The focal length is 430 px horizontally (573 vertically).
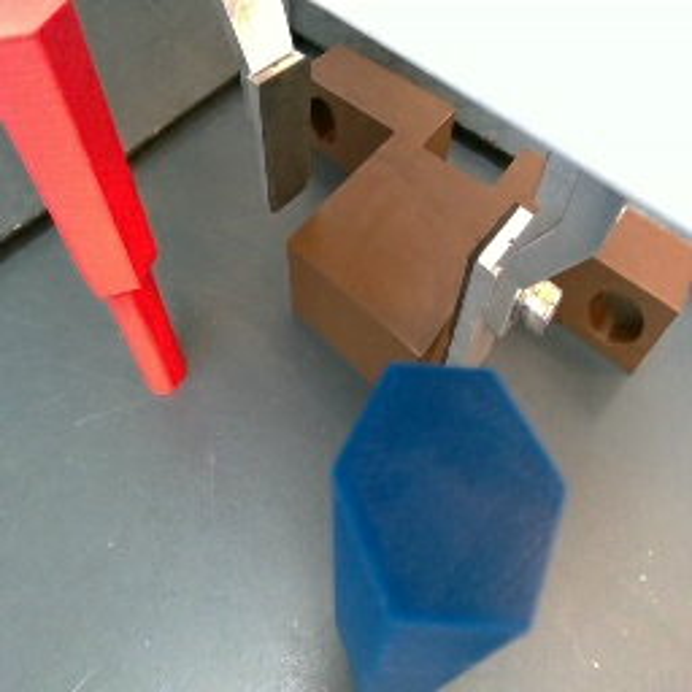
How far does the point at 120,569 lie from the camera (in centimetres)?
13.2

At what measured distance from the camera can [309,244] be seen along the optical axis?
6.10 inches

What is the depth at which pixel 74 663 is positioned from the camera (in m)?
0.121

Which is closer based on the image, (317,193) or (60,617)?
(60,617)

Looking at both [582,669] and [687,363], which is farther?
[687,363]

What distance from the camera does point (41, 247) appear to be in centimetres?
19.5

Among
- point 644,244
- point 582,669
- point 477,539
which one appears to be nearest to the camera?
point 477,539

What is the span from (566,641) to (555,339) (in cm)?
8.8

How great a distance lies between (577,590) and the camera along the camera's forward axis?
0.131 metres

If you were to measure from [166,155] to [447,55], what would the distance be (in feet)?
0.634

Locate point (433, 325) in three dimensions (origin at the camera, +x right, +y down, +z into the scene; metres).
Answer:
(0.031, -0.006, 0.139)

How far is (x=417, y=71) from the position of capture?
0.790ft

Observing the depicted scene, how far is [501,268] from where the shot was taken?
10.7cm

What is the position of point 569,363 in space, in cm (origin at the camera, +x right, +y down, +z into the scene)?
(9.3, 0.4, 16.9)

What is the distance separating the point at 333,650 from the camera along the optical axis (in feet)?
0.404

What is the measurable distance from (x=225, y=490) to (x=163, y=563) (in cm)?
2.5

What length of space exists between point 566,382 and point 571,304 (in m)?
0.024

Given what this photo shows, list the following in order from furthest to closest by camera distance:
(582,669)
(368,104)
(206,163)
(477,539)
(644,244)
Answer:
(206,163) → (368,104) → (644,244) → (582,669) → (477,539)

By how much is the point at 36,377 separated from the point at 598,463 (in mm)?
213

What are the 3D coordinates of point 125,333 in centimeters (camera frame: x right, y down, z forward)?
(-7.1, -0.4, 14.1)

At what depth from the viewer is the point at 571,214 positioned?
0.304 feet

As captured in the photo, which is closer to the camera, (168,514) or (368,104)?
(168,514)

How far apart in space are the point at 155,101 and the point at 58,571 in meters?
0.179
